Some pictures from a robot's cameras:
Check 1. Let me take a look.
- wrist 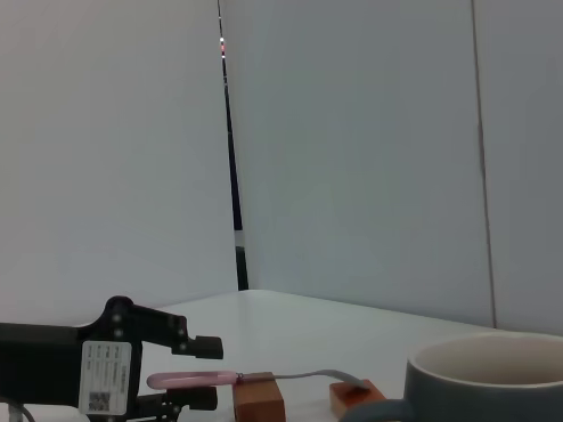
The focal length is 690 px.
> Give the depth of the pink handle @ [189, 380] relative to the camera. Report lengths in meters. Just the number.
0.477
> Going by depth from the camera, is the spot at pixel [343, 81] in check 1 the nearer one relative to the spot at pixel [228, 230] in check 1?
Yes
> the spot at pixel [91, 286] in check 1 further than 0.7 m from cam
Yes
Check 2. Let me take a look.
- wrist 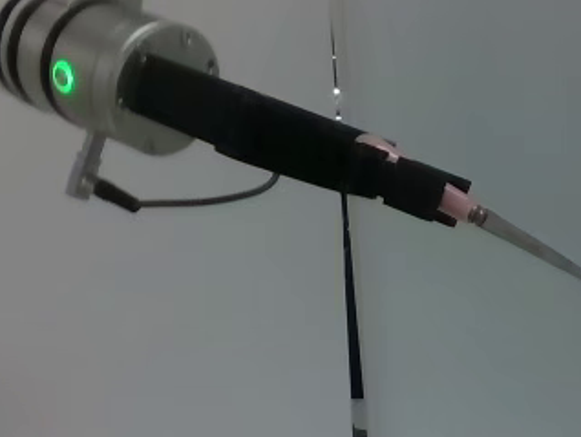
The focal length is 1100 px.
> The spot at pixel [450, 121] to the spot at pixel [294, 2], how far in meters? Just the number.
0.199
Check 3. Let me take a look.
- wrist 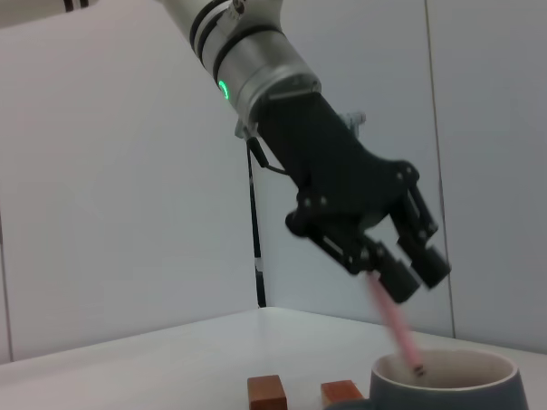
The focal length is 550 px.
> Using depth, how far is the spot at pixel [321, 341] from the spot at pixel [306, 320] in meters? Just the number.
0.139
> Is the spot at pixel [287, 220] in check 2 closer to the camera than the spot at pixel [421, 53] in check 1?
No
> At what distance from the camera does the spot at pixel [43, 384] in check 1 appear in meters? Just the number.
0.425
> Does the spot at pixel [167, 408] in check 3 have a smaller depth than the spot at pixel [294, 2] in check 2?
Yes
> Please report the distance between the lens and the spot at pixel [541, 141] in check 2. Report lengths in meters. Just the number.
0.799
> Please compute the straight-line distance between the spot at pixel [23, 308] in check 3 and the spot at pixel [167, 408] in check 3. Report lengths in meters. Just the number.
0.370
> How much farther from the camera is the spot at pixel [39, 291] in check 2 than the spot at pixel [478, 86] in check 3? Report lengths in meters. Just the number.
0.244
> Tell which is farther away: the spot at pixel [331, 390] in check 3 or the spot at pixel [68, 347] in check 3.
spot at pixel [68, 347] in check 3
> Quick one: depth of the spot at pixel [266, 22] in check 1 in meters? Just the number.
0.890
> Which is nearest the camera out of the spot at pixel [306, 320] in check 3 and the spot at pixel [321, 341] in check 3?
spot at pixel [321, 341] in check 3
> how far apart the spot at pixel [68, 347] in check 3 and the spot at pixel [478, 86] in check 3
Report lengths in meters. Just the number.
0.671
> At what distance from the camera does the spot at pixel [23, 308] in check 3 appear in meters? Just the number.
0.795
